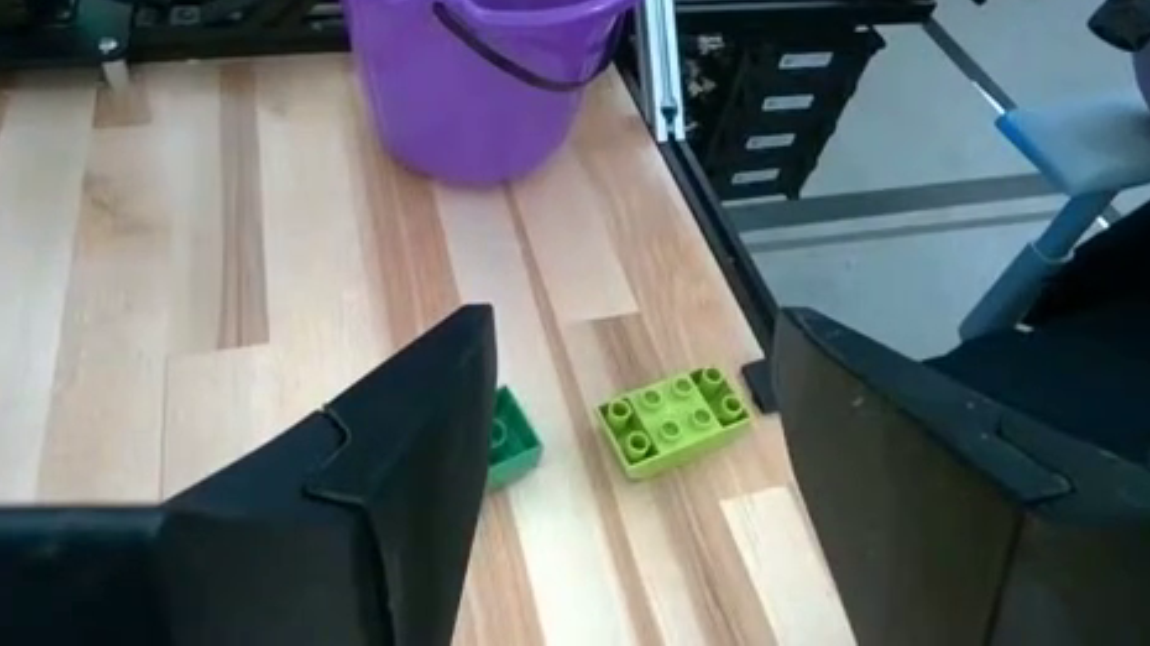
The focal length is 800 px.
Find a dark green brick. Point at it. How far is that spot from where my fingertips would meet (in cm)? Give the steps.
Where the fingertips would meet: pixel (645, 348), depth ≈ 11.0 cm
Dark green brick: pixel (513, 436), depth ≈ 33.8 cm
Ahead = object depth − fingertip depth = 33.8 − 11.0 = 22.8 cm
Right of the fingertips ≈ -3.5 cm
Down from the fingertips ≈ 7.7 cm
Total distance = √(ahead² + right² + down²) = √(22.8² + (-3.5)² + 7.7²) = 24.3 cm
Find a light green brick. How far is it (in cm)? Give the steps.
Location: (678, 422)
Edge pixels: (659, 382), (692, 456)
Apparent span = √((692 − 659)² + (456 − 382)²) = 81 px
Physical span ≈ 3.5 cm
Depth = focal length × physical span ÷ apparent span = 800 × 3.5 ÷ 81 = 34.6 cm
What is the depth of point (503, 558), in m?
0.315
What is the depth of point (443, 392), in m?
0.078
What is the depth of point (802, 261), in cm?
159.8
